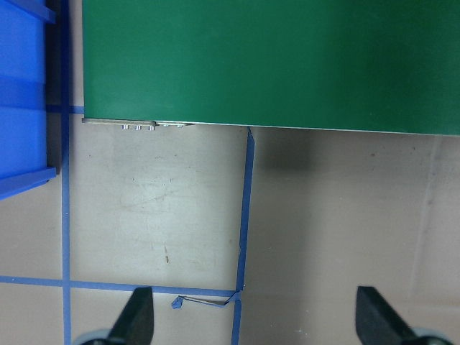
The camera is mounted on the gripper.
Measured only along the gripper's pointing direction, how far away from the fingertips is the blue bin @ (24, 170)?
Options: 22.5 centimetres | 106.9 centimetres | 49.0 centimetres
22.5 centimetres
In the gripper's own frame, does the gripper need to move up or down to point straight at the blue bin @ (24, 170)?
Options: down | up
up
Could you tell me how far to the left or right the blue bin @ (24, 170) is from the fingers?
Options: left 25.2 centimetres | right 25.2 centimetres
left 25.2 centimetres
